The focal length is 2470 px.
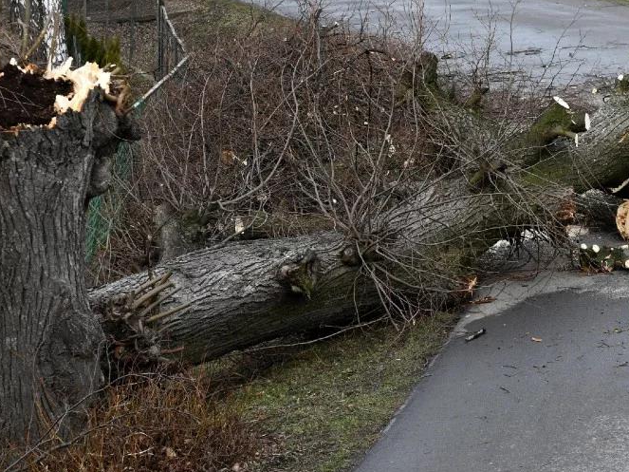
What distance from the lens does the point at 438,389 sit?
45.1ft

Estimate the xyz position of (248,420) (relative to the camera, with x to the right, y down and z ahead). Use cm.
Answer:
(-36, 99, 1330)

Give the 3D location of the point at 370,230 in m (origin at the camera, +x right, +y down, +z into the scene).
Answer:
(0.35, -0.04, 15.40)

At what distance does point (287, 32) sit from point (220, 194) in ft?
11.8

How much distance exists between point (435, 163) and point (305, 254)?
10.6 feet

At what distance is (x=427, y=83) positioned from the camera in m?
18.4

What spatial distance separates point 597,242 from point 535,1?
24.9 meters

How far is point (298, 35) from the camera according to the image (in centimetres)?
1972

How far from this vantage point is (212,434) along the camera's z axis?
12.2 metres

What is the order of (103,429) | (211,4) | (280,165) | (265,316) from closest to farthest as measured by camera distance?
1. (103,429)
2. (265,316)
3. (280,165)
4. (211,4)

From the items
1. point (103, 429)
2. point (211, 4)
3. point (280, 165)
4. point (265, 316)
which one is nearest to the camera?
point (103, 429)

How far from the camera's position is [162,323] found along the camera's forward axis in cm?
1363

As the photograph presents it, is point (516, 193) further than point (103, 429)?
Yes

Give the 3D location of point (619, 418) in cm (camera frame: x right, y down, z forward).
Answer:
(156, 93, 1259)

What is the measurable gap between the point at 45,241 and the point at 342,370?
3968 millimetres

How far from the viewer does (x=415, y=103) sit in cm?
1745

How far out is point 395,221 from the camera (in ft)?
51.6

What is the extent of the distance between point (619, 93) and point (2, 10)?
223 inches

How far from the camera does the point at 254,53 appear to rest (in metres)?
19.8

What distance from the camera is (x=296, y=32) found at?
65.1 feet

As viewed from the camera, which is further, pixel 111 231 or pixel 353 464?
pixel 111 231

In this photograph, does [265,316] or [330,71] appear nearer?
[265,316]

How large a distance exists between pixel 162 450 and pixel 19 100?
194 centimetres
